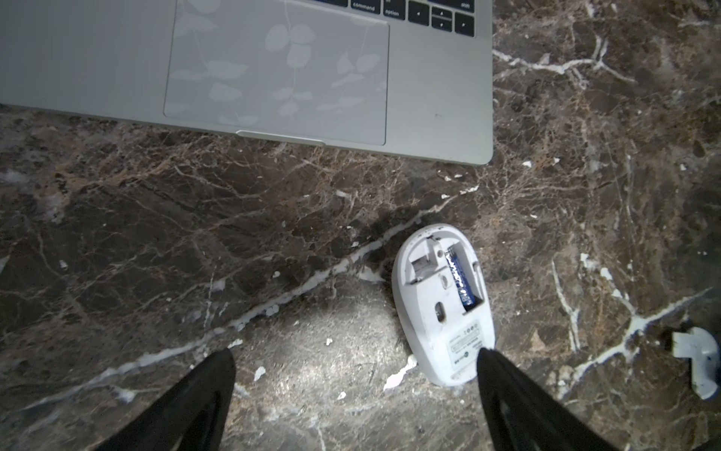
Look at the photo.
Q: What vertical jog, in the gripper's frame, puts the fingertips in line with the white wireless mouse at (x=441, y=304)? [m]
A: Down by 0.024 meters
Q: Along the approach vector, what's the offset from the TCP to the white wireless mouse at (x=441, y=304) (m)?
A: 0.052 meters
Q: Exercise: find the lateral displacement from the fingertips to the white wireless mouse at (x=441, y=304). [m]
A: Right by 0.052 meters
